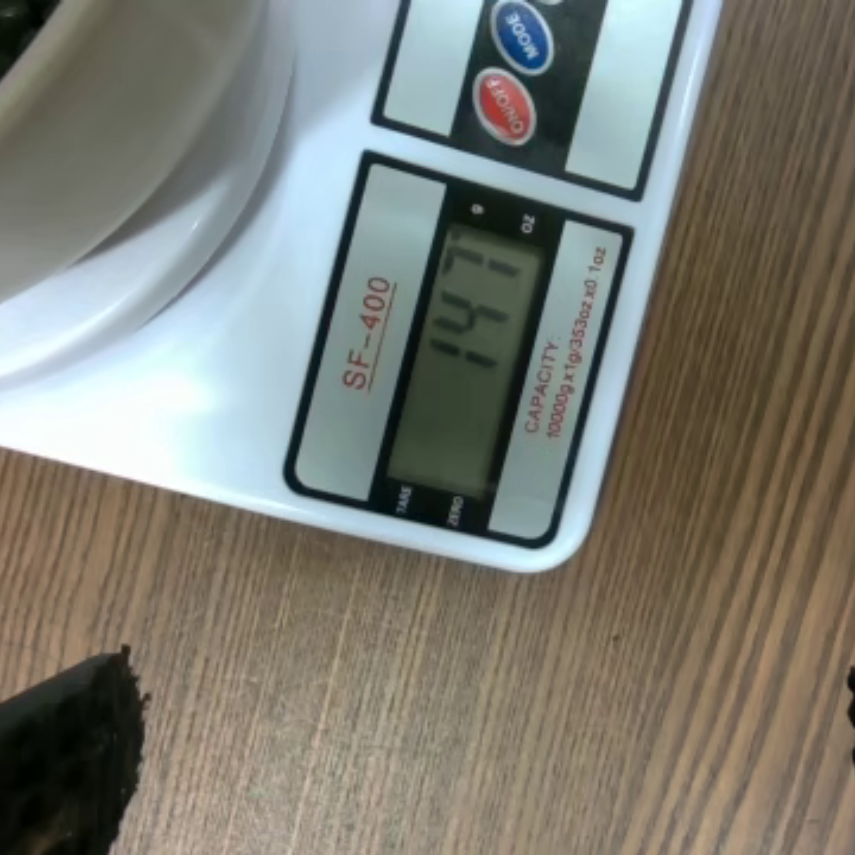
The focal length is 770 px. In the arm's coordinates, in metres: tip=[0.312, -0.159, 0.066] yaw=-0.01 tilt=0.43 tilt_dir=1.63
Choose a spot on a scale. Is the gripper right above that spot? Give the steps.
Scale: at (328, 355)
Spot straight below the gripper: (523, 570)
Offset right in the image ≈ -0.038 m
Offset up in the image ≈ 0.047 m
Image right, in the arm's axes = (cos(yaw), sin(yaw)) = (cos(-0.01), sin(-0.01)) = (1.000, -0.010)
Image up, in the arm's axes = (-sin(yaw), cos(yaw)) = (0.010, 1.000)
Move = offset right × image right + offset up × image up = -0.038 × (1.000, -0.010) + 0.047 × (0.010, 1.000) = (-0.038, 0.047) m
New position = tip + move = (0.312, -0.159) + (-0.038, 0.047) = (0.274, -0.112) m
Length of the move = √((-0.038)² + 0.047²) = 0.060 m
Lined up (within 0.02 m)? 0.060 ≥ 0.02, so no
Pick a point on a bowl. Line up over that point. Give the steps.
Bowl: at (43, 174)
Spot straight below the gripper: (523, 570)
Offset right in the image ≈ -0.049 m
Offset up in the image ≈ 0.061 m
Image right, in the arm's axes = (cos(yaw), sin(yaw)) = (cos(-0.01), sin(-0.01)) = (1.000, -0.010)
Image up, in the arm's axes = (-sin(yaw), cos(yaw)) = (0.010, 1.000)
Move = offset right × image right + offset up × image up = -0.049 × (1.000, -0.010) + 0.061 × (0.010, 1.000) = (-0.048, 0.061) m
New position = tip + move = (0.312, -0.159) + (-0.048, 0.061) = (0.264, -0.098) m
Length of the move = √((-0.048)² + 0.061²) = 0.078 m
Lined up before the move (within 0.02 m)? 0.078 ≥ 0.02, so no
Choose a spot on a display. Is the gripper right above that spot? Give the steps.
Display: at (492, 264)
Spot straight below the gripper: (523, 570)
Offset right in the image ≈ -0.007 m
Offset up in the image ≈ 0.065 m
Image right, in the arm's axes = (cos(yaw), sin(yaw)) = (cos(-0.01), sin(-0.01)) = (1.000, -0.010)
Image up, in the arm's axes = (-sin(yaw), cos(yaw)) = (0.010, 1.000)
Move = offset right × image right + offset up × image up = -0.007 × (1.000, -0.010) + 0.065 × (0.010, 1.000) = (-0.006, 0.065) m
New position = tip + move = (0.312, -0.159) + (-0.006, 0.065) = (0.306, -0.094) m
Length of the move = √((-0.006)² + 0.065²) = 0.065 m
Lined up (within 0.02 m)? 0.065 ≥ 0.02, so no
